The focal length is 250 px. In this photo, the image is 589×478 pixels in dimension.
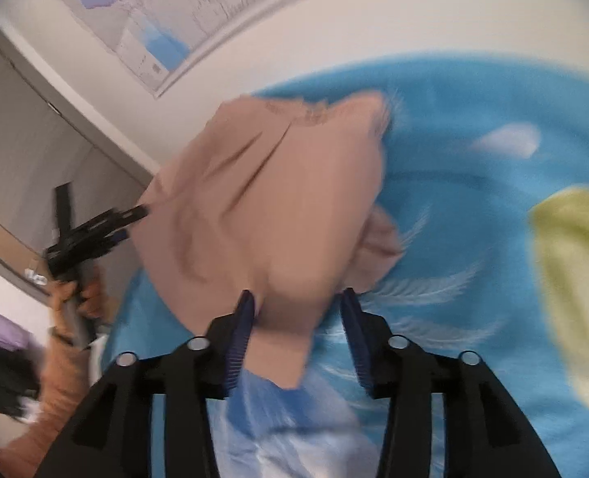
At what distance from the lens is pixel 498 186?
113mm

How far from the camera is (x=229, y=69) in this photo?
266 millimetres

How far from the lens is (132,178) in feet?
3.063

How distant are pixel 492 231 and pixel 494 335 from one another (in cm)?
5.6

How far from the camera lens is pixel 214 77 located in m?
0.294

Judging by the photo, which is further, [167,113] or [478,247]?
[167,113]

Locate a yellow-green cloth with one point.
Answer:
[574, 272]

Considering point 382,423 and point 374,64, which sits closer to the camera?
point 382,423

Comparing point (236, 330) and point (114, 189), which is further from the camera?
point (114, 189)

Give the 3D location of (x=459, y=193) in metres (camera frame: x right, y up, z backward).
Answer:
(0.100, 0.028, -0.127)

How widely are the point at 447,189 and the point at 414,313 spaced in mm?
79

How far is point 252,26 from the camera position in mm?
183

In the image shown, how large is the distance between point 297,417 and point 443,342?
87mm

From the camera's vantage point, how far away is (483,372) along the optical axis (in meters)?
0.054

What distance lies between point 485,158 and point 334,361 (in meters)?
0.161

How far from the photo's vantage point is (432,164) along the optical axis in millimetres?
148

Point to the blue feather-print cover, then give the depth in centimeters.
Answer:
[480,215], 11.3 centimeters

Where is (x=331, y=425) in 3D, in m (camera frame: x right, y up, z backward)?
(0.019, -0.096, -0.102)

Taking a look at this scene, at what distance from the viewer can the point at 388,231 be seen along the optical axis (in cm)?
13.0
